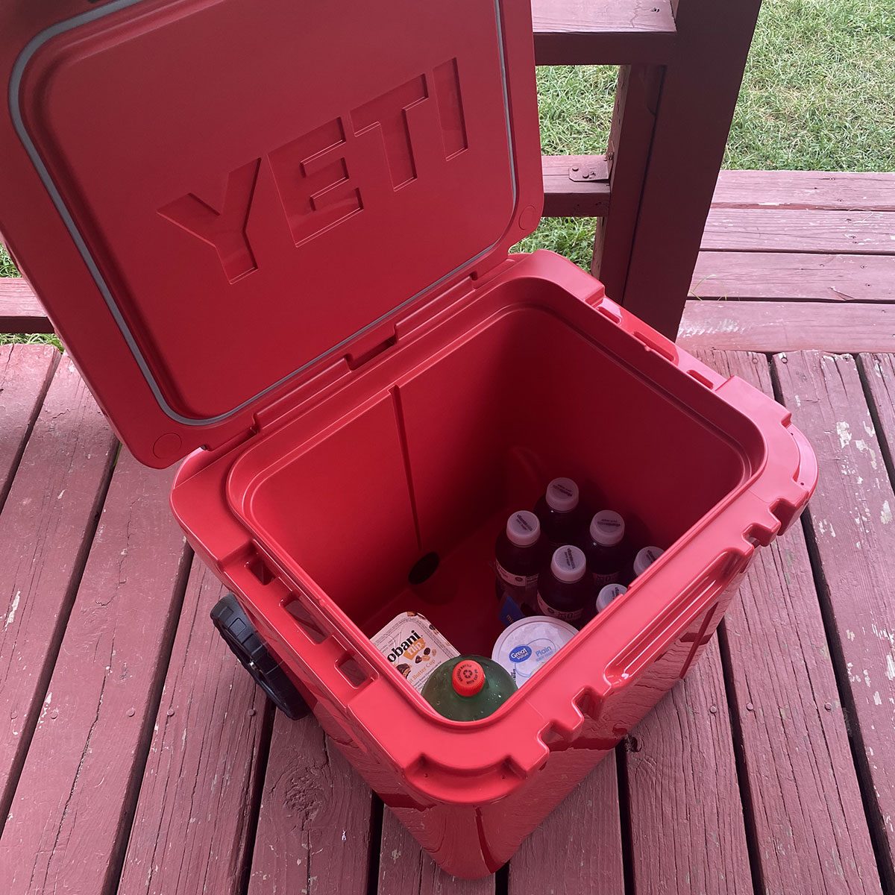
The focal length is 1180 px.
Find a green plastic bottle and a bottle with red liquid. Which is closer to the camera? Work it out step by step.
Green plastic bottle: pixel (468, 688), depth ≈ 100.6 cm
Bottle with red liquid: pixel (519, 559), depth ≈ 124.2 cm
Compare the depths: 100.6 < 124.2
Answer: green plastic bottle
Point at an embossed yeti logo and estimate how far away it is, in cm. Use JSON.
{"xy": [325, 169], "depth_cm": 96.2}
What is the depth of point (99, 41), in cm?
82.3
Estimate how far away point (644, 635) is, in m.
0.978
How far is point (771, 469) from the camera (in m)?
1.045
